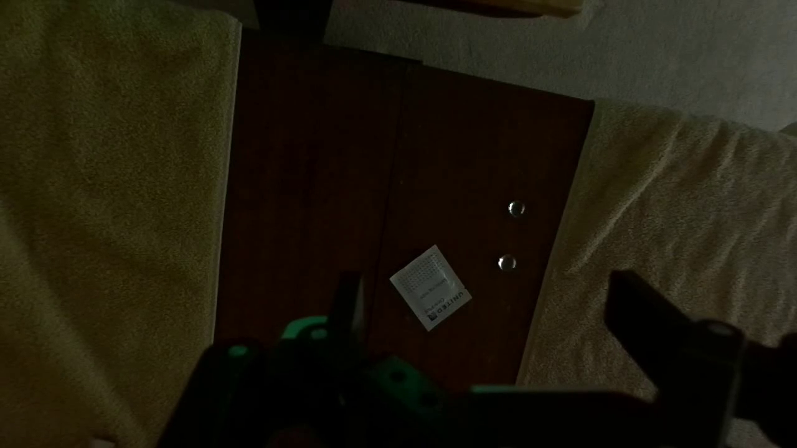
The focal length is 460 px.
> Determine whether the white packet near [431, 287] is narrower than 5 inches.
yes
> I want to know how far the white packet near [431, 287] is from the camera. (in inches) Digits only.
20.2
